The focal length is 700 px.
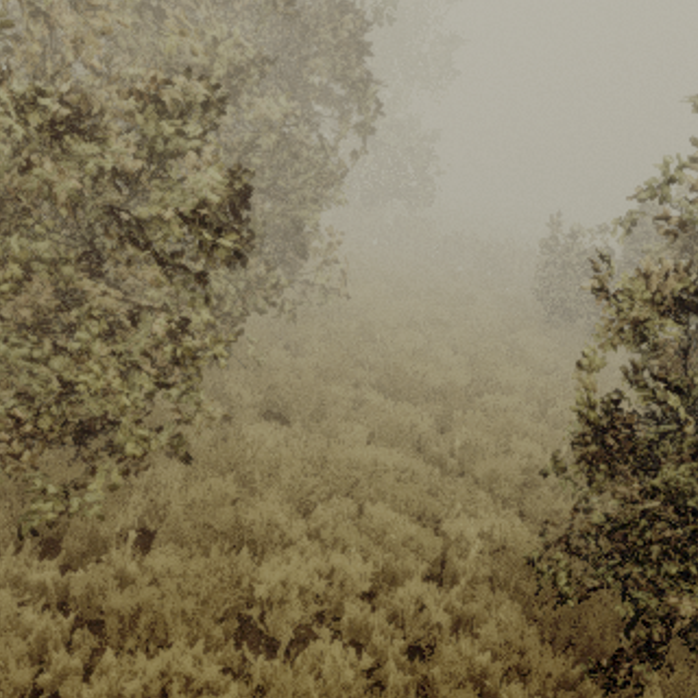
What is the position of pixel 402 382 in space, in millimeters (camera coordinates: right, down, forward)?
(847, 554, 10642)

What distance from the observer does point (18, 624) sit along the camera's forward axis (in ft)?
15.4

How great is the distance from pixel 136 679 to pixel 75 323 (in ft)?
9.19

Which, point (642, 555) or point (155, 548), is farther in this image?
point (155, 548)

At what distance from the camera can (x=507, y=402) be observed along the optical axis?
10.6 metres

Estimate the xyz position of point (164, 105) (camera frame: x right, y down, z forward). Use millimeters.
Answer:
(-1162, -1536, 4651)

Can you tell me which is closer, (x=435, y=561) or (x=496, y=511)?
(x=435, y=561)

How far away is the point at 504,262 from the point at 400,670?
23482 mm

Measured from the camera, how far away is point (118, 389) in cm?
537

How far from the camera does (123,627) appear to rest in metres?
4.90

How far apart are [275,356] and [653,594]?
7.12 metres

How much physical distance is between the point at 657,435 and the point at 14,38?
5.74 m

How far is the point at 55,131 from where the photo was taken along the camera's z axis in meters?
4.01

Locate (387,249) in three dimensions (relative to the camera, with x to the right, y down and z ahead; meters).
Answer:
(1.49, -3.57, 26.06)

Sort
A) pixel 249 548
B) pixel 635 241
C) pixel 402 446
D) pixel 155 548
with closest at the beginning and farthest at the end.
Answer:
pixel 155 548 → pixel 249 548 → pixel 402 446 → pixel 635 241

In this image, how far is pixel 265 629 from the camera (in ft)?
17.1

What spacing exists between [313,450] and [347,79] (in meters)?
5.52

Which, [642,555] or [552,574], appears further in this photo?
[552,574]

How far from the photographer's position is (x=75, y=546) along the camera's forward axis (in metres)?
5.62

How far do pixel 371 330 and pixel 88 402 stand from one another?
870 cm

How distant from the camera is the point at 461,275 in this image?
24.7m

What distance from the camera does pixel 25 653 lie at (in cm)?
420

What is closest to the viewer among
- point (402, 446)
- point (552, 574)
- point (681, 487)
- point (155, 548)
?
point (681, 487)
